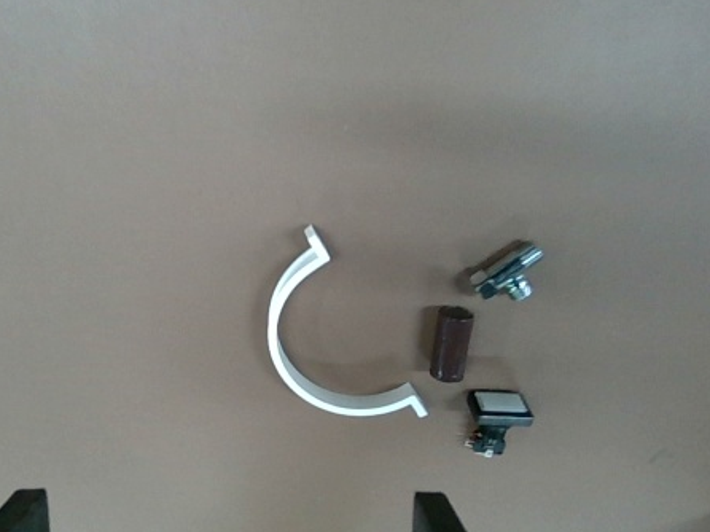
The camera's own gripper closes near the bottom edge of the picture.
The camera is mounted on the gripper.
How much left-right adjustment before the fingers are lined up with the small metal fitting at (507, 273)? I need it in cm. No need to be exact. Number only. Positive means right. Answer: 20
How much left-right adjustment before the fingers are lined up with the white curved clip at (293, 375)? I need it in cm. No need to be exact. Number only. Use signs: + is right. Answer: 3
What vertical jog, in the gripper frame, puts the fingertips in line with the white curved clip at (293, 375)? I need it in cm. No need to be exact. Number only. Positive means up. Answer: -4
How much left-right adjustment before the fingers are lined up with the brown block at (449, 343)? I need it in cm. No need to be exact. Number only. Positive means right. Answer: 16
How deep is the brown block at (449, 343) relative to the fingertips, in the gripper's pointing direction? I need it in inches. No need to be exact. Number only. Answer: 14
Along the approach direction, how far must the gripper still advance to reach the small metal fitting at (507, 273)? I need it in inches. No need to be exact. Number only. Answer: 14
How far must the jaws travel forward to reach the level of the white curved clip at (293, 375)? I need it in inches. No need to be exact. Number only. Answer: 15
